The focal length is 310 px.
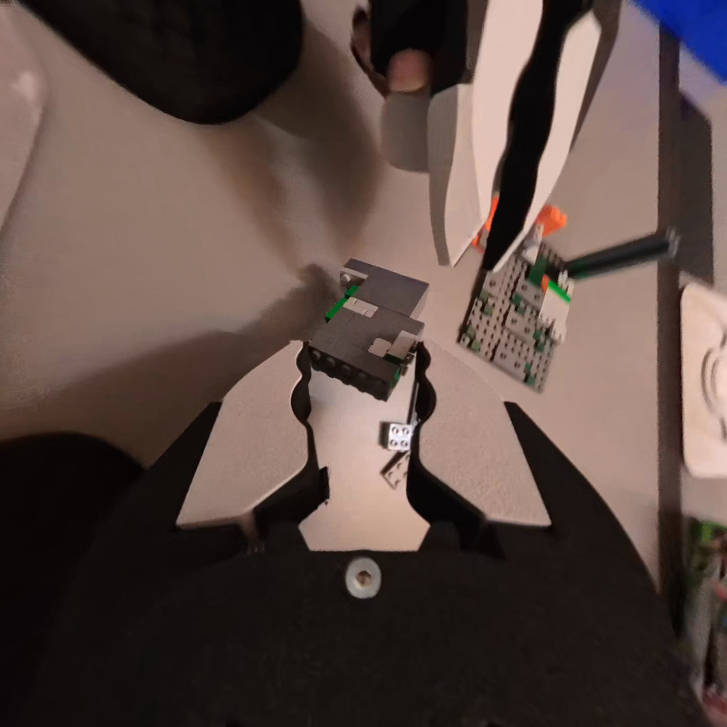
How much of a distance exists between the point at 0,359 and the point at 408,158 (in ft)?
0.65

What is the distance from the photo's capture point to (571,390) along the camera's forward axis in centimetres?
28.3

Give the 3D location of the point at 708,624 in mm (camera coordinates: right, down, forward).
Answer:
(347, 263, 306)

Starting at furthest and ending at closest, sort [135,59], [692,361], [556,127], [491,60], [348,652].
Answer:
[692,361] > [135,59] > [556,127] > [491,60] > [348,652]

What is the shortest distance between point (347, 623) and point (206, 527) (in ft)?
0.11

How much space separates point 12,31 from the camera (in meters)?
0.14

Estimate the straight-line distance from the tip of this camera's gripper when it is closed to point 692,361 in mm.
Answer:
454

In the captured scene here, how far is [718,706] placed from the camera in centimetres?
28.2

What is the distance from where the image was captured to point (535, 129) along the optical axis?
0.12 meters

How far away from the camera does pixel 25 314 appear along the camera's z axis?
0.14 meters

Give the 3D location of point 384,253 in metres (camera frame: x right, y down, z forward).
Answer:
(0.015, -0.078, 0.216)

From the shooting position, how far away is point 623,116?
0.35 m

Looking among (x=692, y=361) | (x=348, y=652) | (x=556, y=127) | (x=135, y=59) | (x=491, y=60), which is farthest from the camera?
(x=692, y=361)

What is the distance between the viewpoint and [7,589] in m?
0.12

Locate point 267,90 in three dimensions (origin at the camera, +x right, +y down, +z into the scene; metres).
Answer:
(-0.058, -0.165, 0.184)

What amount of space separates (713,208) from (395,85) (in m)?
0.58

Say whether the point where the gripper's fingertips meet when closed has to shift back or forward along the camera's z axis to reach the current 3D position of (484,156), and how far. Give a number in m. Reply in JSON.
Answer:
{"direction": "back", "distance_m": 0.040}

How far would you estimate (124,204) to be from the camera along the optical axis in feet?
0.52

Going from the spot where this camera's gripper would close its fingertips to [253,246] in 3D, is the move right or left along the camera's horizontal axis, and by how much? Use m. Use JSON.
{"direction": "left", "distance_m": 0.066}

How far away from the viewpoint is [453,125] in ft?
0.32

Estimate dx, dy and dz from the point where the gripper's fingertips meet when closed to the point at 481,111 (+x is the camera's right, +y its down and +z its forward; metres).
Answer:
(0.037, -0.071, -0.048)

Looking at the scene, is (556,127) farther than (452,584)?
Yes

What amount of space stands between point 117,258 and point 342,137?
6.31 inches

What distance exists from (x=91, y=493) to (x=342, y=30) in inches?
12.57

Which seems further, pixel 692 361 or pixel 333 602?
pixel 692 361

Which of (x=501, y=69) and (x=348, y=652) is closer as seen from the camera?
(x=348, y=652)

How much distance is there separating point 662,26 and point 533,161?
1.827ft
